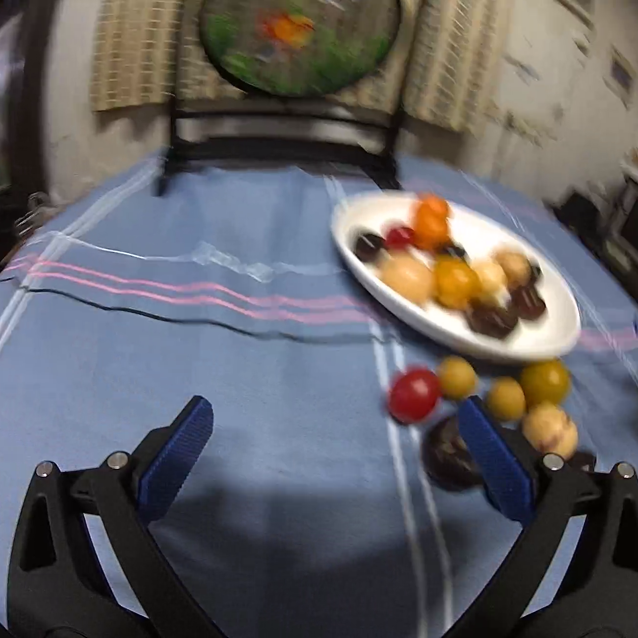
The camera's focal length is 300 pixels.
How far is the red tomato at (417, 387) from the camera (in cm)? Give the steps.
Physical size ≈ 3.4 cm
Endpoints: (399, 422), (427, 369)
Size in pixels = √((427 − 399)² + (422 − 369)²) = 60 px
Distance = focal length × physical size ÷ size in pixels = 300 × 3.4 ÷ 60 = 17.0 cm
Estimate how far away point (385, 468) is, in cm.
14.1
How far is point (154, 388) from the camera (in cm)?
14.7
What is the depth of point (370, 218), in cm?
31.0
